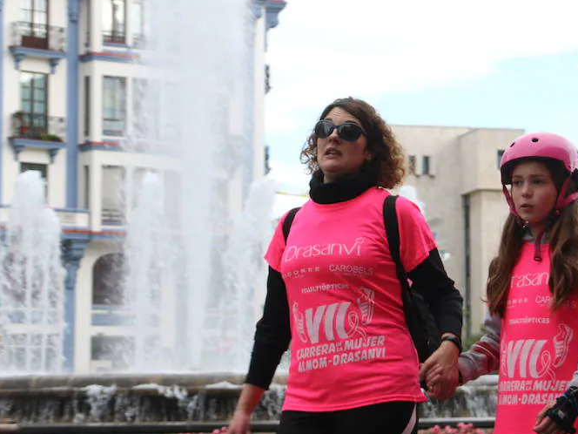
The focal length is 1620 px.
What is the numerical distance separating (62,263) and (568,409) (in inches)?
2017

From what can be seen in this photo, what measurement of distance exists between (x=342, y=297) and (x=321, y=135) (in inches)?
25.1

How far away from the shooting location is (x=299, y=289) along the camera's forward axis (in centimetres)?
562

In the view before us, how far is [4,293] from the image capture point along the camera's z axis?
51.4m

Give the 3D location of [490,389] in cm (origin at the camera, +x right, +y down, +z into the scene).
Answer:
(296, 255, 2377)

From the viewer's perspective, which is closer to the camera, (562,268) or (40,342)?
(562,268)

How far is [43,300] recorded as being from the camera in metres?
49.6

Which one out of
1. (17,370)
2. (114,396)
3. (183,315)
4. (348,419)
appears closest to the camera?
(348,419)

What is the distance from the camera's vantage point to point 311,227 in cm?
571

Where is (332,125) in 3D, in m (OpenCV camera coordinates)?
(0.15, -0.32, 5.79)

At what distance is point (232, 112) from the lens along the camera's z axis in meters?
59.1

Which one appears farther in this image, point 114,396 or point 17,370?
point 17,370

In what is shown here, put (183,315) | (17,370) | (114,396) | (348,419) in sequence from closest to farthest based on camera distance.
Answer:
(348,419), (114,396), (183,315), (17,370)

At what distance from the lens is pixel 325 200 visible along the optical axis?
228 inches

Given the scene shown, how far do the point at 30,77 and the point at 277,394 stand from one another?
35307 mm

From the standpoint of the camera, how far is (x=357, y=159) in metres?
5.79

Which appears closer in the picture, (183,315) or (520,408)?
(520,408)

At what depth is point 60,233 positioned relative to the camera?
5504 centimetres

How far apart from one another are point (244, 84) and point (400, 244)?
53517 millimetres

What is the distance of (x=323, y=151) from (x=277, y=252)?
398 mm

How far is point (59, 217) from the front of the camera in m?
55.5

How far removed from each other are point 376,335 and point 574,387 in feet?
2.25

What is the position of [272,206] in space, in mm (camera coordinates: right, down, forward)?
(-433, -280, 41882)
